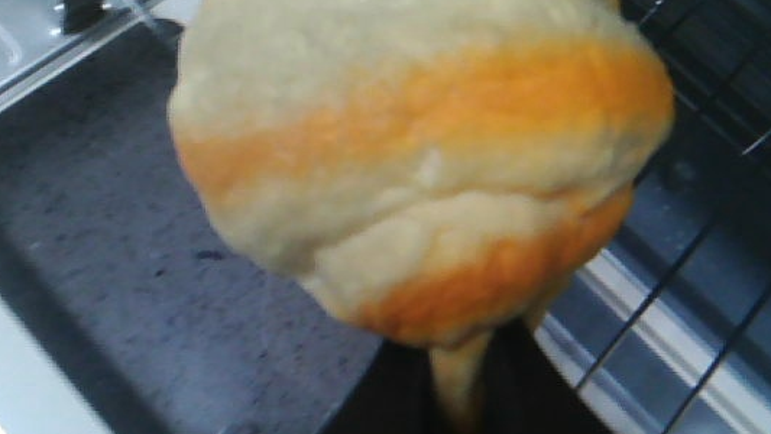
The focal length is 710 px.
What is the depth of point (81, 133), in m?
0.24
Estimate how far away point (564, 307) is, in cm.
22.6
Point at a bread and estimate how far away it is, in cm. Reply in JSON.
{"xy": [421, 106], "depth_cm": 9.0}
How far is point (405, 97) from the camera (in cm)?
9.0
